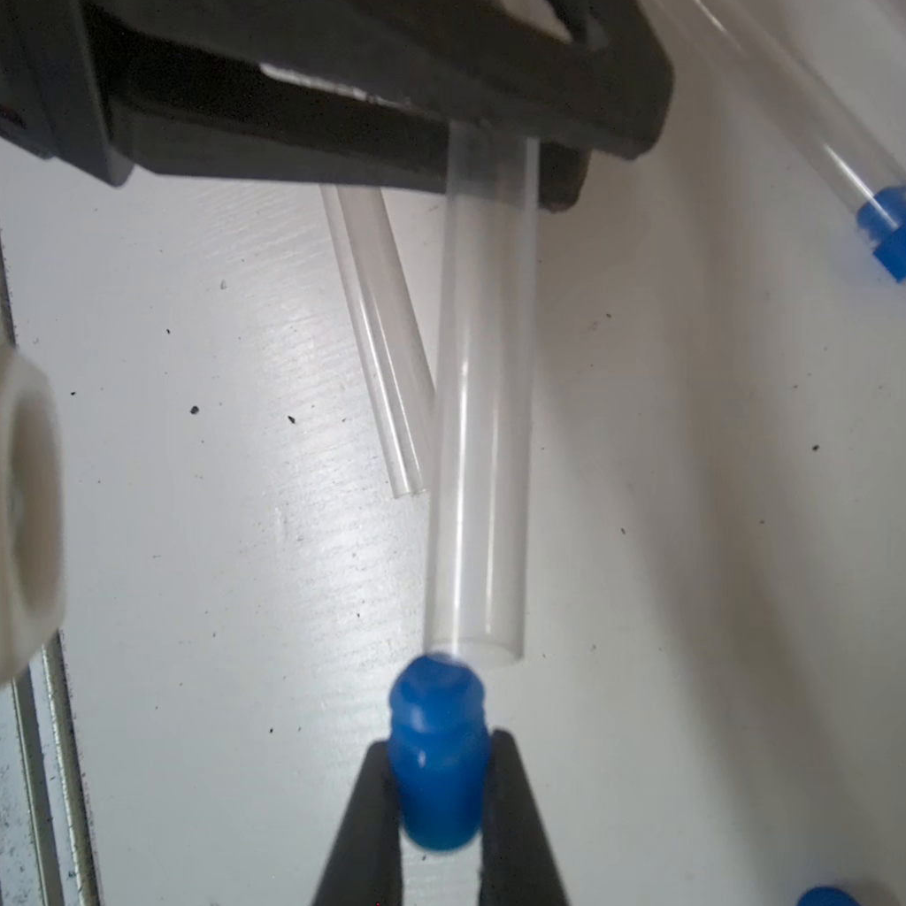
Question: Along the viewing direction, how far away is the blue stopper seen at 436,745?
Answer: ~82 millimeters.

